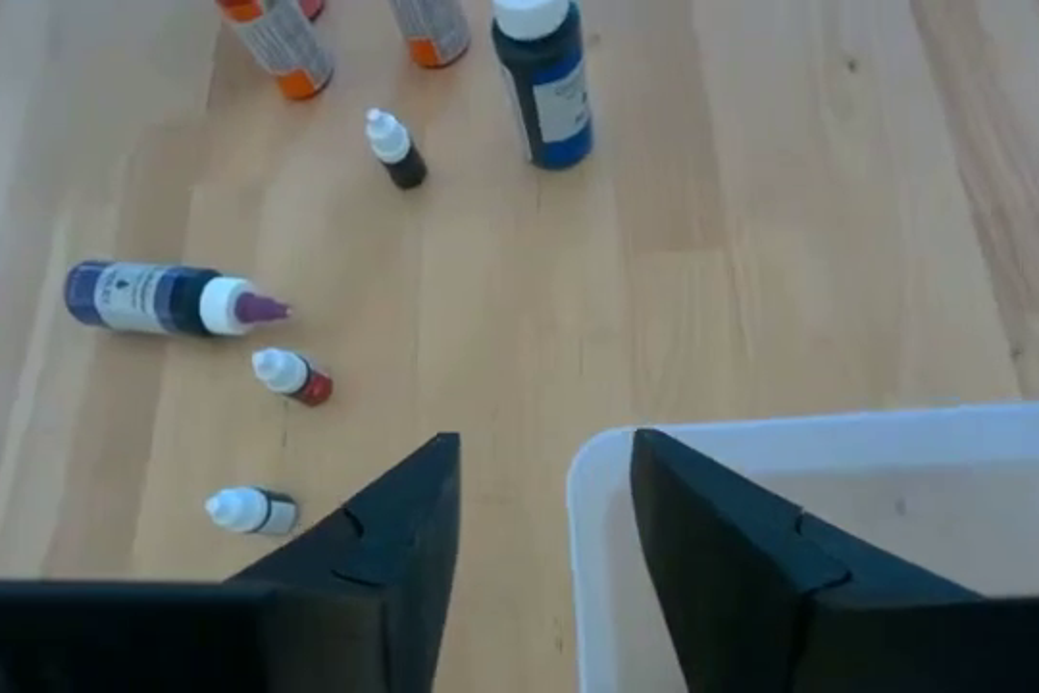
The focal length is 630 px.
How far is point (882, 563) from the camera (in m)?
0.062
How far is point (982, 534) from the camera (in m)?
0.218
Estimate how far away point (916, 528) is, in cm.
22.3
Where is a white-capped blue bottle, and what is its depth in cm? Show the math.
Pixel: (551, 83)
Edge pixels: (508, 86), (584, 78)
Span in the image = sqrt((584 - 508)^2 + (86 - 78)^2) = 76 px
Real span: about 3.1 cm
Distance from the camera = focal length * real span / span in the image = 630 * 3.1 / 76 = 25.7 cm
